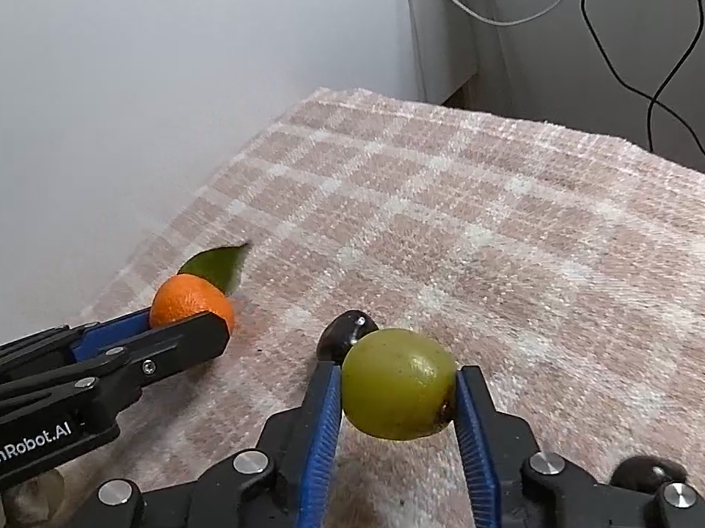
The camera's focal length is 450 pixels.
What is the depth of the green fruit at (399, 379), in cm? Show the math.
Physical span: about 3.0 cm
Opposite edges: (399, 328), (399, 439)
Apparent span = 439 - 328 = 111 px
Depth = focal length * physical span / apparent span = 450 * 3.0 / 111 = 12.2 cm
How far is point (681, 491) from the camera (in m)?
0.063
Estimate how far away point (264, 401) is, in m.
0.174
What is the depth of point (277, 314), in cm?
20.5
